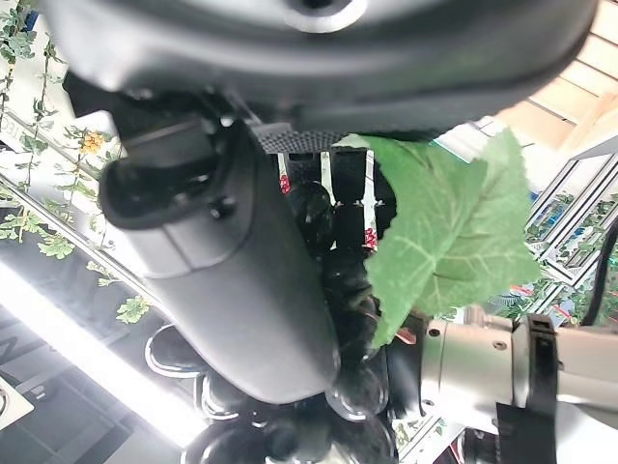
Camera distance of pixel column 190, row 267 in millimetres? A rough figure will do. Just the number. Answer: 64
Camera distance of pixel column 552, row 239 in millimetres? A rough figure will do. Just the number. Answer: 1036
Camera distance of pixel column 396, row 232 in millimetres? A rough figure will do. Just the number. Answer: 108
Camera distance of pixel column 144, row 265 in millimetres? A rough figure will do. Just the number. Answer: 69
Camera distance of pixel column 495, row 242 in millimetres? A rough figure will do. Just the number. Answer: 124
